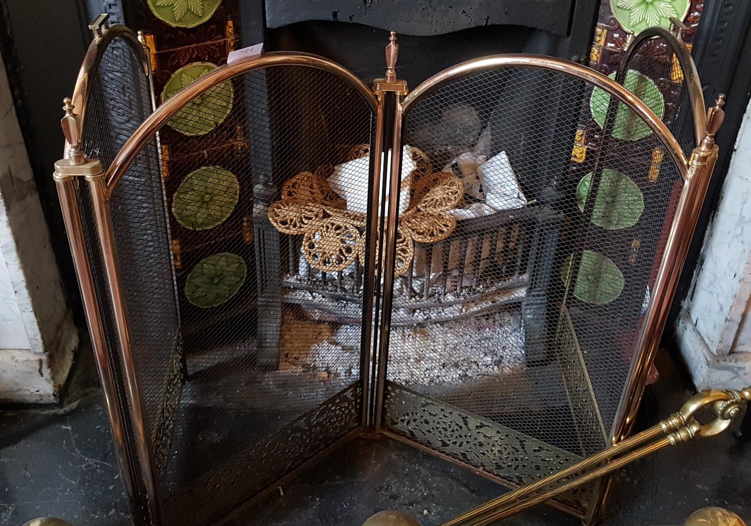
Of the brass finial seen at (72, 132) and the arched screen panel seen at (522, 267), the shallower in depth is the brass finial.
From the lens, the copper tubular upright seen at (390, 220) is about 142 centimetres away.
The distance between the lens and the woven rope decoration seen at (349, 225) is 145 centimetres.
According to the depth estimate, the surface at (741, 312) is 163 centimetres from the camera.
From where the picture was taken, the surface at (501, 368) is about 170 centimetres away.
